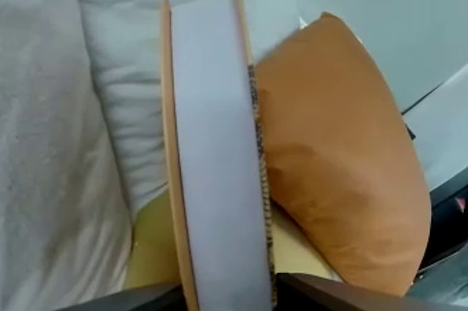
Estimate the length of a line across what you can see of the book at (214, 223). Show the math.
Physical span: about 3.5 cm
Edge pixels: (175, 228), (268, 217)
Apparent span = sqrt((268 - 175)^2 + (228 - 217)^2) = 94 px
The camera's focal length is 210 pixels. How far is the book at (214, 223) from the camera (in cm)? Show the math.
Depth = focal length * physical span / apparent span = 210 * 3.5 / 94 = 7.8 cm
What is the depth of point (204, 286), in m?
0.08
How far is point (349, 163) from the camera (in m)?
0.24
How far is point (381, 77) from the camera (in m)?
0.33
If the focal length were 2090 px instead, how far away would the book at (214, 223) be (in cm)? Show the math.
Depth = focal length * physical span / apparent span = 2090 * 3.5 / 94 = 77.8 cm
